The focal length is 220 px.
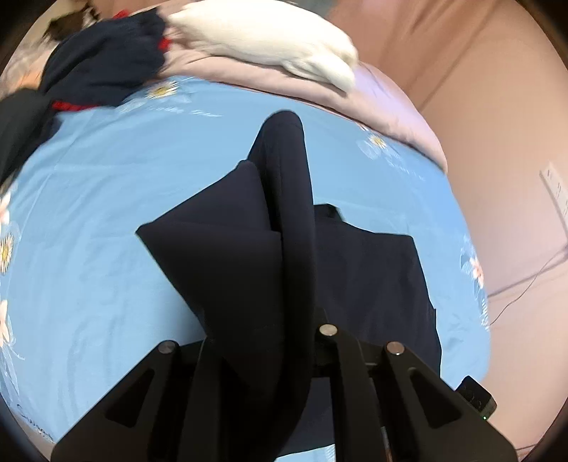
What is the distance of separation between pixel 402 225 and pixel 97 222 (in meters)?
0.491

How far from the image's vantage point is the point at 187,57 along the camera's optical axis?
366mm

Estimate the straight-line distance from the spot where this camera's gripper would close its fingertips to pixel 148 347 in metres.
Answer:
0.160

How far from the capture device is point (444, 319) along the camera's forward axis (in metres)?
0.285

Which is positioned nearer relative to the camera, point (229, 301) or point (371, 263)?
point (229, 301)

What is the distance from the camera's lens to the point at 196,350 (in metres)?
0.071

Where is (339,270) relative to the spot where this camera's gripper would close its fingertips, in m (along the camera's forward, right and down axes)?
(0.126, 0.070, 0.010)

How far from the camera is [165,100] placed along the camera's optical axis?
343mm

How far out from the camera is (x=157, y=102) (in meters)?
0.335

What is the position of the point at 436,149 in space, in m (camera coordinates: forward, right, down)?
(0.589, 0.546, -0.297)

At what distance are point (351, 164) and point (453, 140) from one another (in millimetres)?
1022

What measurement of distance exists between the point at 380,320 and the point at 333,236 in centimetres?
12.5

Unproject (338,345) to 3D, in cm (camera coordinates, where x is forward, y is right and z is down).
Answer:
(6.9, 2.0, 4.0)

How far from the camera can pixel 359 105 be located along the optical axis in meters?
0.507

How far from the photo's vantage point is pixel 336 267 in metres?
0.258

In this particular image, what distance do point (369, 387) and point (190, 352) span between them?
6.5cm

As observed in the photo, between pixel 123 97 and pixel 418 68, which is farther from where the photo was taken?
pixel 418 68

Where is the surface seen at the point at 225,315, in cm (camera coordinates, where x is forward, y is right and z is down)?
(6.3, -1.8, 2.6)

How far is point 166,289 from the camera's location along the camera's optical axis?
0.203 metres

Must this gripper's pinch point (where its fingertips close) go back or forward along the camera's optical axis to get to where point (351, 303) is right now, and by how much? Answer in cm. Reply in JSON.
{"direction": "forward", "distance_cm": 10.6}

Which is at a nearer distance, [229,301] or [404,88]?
[229,301]

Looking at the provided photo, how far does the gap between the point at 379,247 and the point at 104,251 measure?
36.4 cm

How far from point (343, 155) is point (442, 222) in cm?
30.2

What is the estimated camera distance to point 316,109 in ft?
1.624

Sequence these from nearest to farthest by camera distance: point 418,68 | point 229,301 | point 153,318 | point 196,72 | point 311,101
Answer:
1. point 229,301
2. point 153,318
3. point 196,72
4. point 311,101
5. point 418,68

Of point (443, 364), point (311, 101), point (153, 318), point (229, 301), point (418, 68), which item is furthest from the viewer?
point (418, 68)

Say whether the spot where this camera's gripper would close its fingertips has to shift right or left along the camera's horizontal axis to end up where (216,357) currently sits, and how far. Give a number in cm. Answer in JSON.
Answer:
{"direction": "left", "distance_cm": 2.2}
